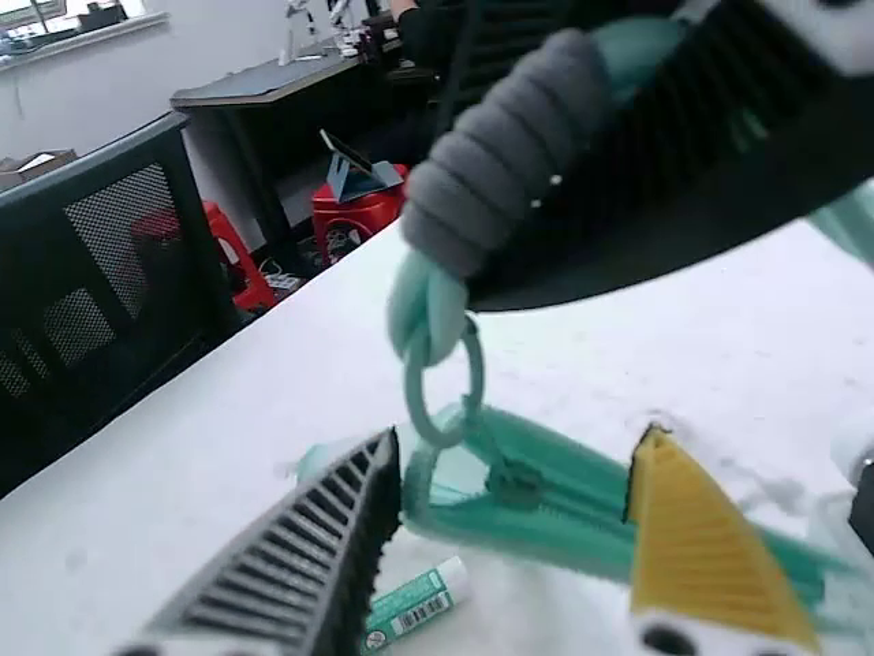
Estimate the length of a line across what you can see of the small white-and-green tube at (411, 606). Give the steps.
Real span ≈ 2.0 cm
Opposite edges: (399, 586), (422, 623)
Span in the image = √((422 - 399)² + (623 - 586)²) = 44 px
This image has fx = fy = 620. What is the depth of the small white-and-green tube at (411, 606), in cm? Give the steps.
Distance from the camera = focal length · real span / span in the image = 620 · 2.0 / 44 = 28.2 cm
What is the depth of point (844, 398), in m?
0.353
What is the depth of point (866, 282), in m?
0.434
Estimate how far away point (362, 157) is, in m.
1.812
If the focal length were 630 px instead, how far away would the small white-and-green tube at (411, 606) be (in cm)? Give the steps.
Distance from the camera = focal length · real span / span in the image = 630 · 2.0 / 44 = 28.6 cm
